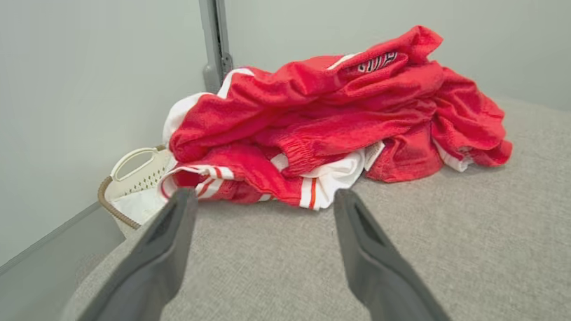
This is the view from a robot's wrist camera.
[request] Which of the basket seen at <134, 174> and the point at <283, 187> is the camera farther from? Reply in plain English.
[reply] Farther: the basket seen at <134, 174>
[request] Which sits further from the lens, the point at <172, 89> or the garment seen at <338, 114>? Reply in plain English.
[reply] The point at <172, 89> is further.
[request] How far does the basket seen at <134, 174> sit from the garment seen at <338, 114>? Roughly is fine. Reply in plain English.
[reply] roughly 57 cm
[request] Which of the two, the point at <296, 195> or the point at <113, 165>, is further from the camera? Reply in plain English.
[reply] That would be the point at <113, 165>.
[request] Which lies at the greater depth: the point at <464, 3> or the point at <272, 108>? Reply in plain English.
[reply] the point at <464, 3>
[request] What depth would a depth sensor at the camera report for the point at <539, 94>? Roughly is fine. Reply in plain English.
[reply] Approximately 65 cm.
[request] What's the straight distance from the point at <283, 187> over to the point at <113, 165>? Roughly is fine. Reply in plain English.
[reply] My estimate is 57 cm.
